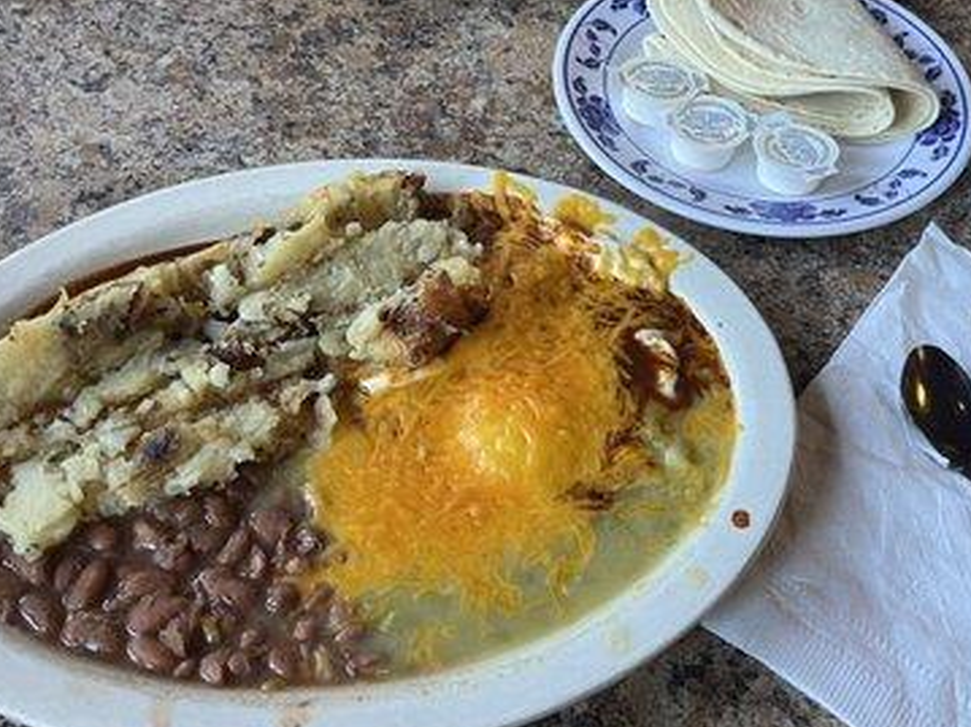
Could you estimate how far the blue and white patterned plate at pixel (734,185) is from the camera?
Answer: It's 728 millimetres away.
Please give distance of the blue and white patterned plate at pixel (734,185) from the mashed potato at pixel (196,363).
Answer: approx 219 millimetres
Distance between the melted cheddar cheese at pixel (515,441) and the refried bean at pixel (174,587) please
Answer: Best guess: 115 millimetres.
